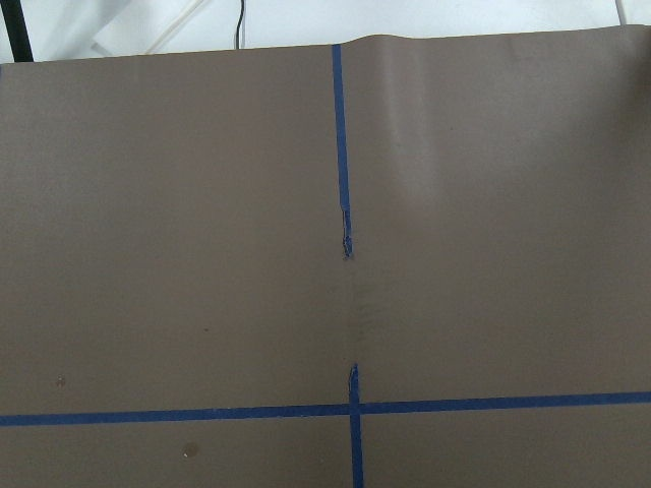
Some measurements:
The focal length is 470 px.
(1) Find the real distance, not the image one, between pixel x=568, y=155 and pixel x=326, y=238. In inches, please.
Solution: 10.8 inches
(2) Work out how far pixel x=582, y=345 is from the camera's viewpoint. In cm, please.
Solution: The camera is 45.7 centimeters from pixel x=582, y=345.
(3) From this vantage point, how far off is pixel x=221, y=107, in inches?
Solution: Pixel x=221, y=107 sits about 21.0 inches away.
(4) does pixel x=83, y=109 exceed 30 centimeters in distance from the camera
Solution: Yep.
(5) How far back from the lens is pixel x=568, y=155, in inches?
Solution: It's about 19.8 inches away.
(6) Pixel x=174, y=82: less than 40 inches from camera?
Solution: Yep.
